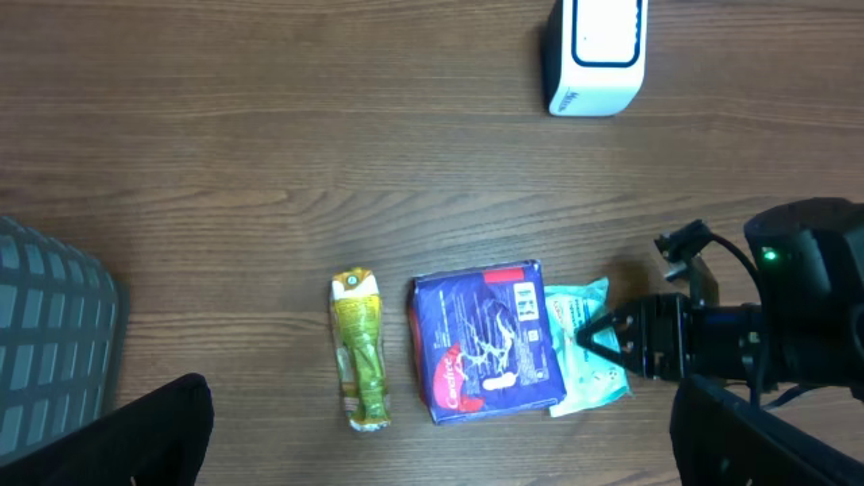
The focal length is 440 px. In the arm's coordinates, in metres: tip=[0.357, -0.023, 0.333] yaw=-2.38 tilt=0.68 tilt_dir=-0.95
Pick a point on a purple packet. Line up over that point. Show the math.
Purple packet: at (483, 353)
Going straight down, the gripper lands at: (391, 353)
Error right in the picture ≈ 0.077 m
Error up in the picture ≈ 0.003 m
Picture right, in the arm's axes = (cos(yaw), sin(yaw)) = (cos(-2.38), sin(-2.38)) = (-0.724, -0.690)
Picture up, in the arm's axes = (-sin(yaw), cos(yaw)) = (0.690, -0.724)
Move = error right · picture right + error up · picture up = 0.077 · (-0.724, -0.690) + 0.003 · (0.690, -0.724) = (-0.054, -0.055) m
New position = tip + move = (0.357, -0.023) + (-0.054, -0.055) = (0.303, -0.078) m
Length of the move = √((-0.054)² + (-0.055)²) = 0.077 m
Lined up before the move (within 0.02 m)? 0.077 ≥ 0.02, so no
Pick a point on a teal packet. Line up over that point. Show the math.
Teal packet: at (596, 378)
Going straight down, the gripper lands at: (391, 353)
Error right in the picture ≈ 0.193 m
Error up in the picture ≈ -0.021 m
Picture right, in the arm's axes = (cos(yaw), sin(yaw)) = (cos(-2.38), sin(-2.38)) = (-0.724, -0.690)
Picture up, in the arm's axes = (-sin(yaw), cos(yaw)) = (0.690, -0.724)
Move = error right · picture right + error up · picture up = 0.193 · (-0.724, -0.690) + (-0.021) · (0.690, -0.724) = (-0.154, -0.118) m
New position = tip + move = (0.357, -0.023) + (-0.154, -0.118) = (0.203, -0.141) m
Length of the move = √((-0.154)² + (-0.118)²) = 0.194 m
Lined up before the move (within 0.02 m)? 0.194 ≥ 0.02, so no
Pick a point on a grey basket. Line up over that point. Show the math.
Grey basket: at (64, 309)
Going straight down, the gripper lands at: (391, 353)
Error right in the picture ≈ -0.239 m
Error up in the picture ≈ 0.030 m
Picture right, in the arm's axes = (cos(yaw), sin(yaw)) = (cos(-2.38), sin(-2.38)) = (-0.724, -0.690)
Picture up, in the arm's axes = (-sin(yaw), cos(yaw)) = (0.690, -0.724)
Move = error right · picture right + error up · picture up = -0.239 · (-0.724, -0.690) + 0.030 · (0.690, -0.724) = (0.194, 0.143) m
New position = tip + move = (0.357, -0.023) + (0.194, 0.143) = (0.551, 0.120) m
Length of the move = √(0.194² + 0.143²) = 0.241 m
Lined up before the move (within 0.02 m)? 0.241 ≥ 0.02, so no
